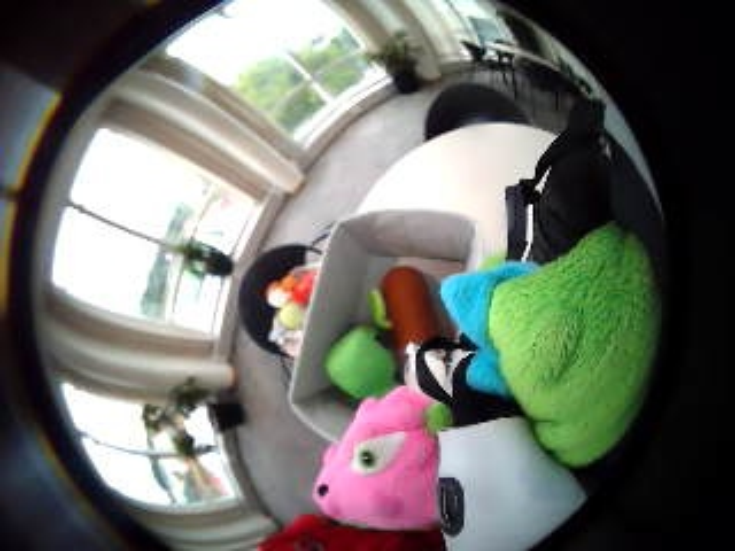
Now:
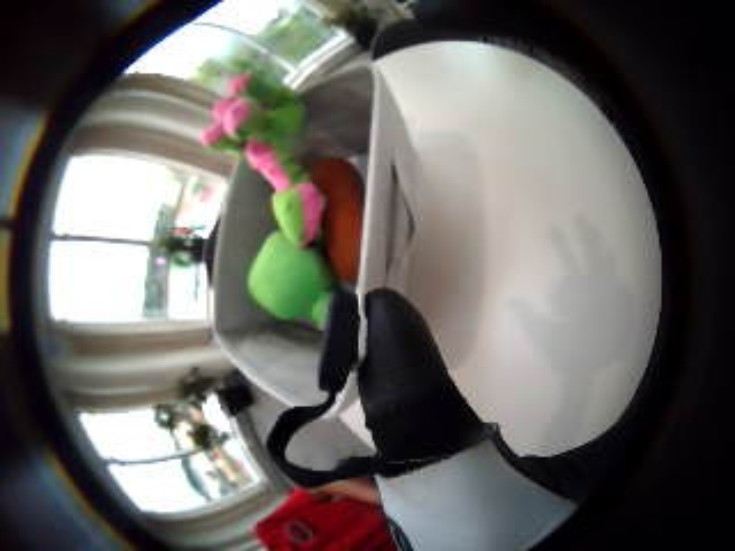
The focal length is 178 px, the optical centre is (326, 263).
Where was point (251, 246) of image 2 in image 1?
[329, 320]
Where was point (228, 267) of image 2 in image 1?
[310, 338]
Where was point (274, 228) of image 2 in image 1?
[347, 304]
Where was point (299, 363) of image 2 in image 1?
hidden
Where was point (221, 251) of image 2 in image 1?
[307, 325]
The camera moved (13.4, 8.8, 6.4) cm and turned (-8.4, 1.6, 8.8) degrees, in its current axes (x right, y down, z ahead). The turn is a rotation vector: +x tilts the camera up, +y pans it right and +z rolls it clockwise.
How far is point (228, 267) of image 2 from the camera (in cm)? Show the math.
In image 1: (310, 338)
Lens distortion: too large to triangulate
Depth by eye ≈ 26.0 cm
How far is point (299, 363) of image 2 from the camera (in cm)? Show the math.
In image 1: hidden, so can't triangulate
Depth by eye ≈ 19.6 cm
